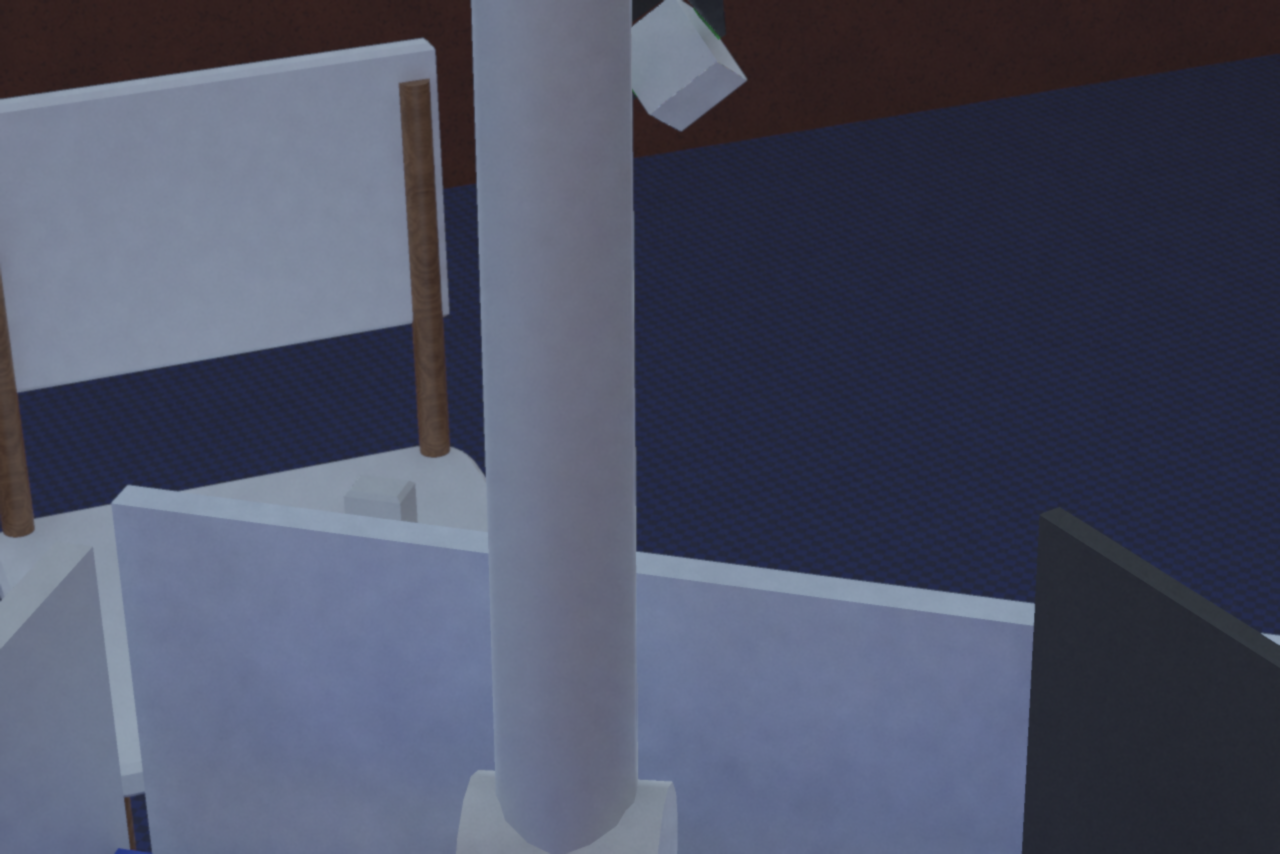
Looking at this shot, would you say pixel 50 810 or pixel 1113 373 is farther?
pixel 1113 373

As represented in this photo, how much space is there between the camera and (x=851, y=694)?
143.3cm

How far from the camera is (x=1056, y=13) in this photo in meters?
4.62

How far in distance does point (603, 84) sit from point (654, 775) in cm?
46.6

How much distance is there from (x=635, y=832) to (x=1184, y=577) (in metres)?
2.15

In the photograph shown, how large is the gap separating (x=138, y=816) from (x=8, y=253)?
2.466ft

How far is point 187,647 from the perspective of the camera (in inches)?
60.55

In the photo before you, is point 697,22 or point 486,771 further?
point 697,22

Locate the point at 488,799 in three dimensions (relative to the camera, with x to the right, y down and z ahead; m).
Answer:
(-0.067, 0.165, 1.293)

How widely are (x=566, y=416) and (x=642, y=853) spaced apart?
208mm

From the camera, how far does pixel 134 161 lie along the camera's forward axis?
2433 millimetres

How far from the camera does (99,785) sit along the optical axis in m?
1.49

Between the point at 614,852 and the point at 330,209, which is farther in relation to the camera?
the point at 330,209

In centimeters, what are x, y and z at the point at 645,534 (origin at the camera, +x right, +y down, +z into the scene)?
(0.7, 12.7, 344.1)

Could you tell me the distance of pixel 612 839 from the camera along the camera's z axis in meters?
1.28

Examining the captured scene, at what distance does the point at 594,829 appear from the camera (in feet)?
4.18

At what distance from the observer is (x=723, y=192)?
434.2cm
